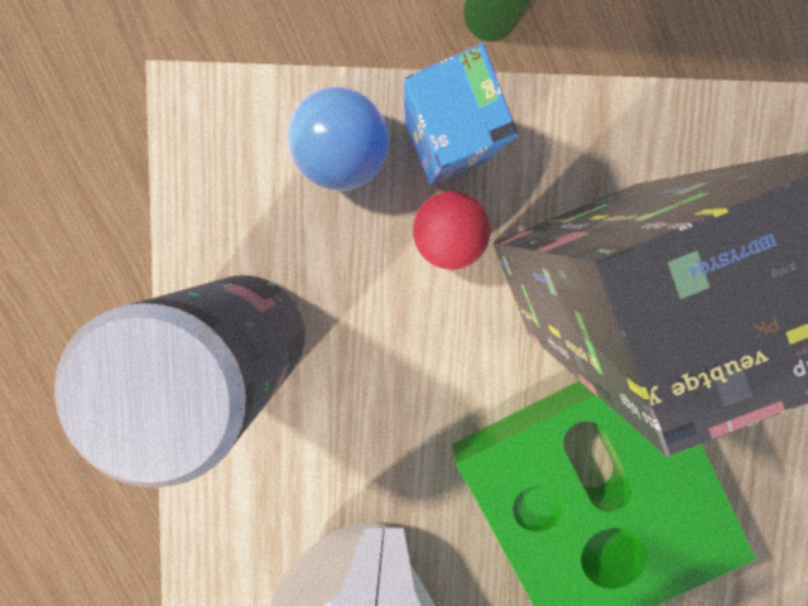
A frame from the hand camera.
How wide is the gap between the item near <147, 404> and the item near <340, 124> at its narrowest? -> 0.06 meters
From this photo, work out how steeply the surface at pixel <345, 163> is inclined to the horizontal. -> 37°
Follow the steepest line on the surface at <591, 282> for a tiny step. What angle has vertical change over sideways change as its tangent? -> 90°
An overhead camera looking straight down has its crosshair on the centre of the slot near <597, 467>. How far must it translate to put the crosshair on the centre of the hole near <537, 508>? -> 0.04 meters
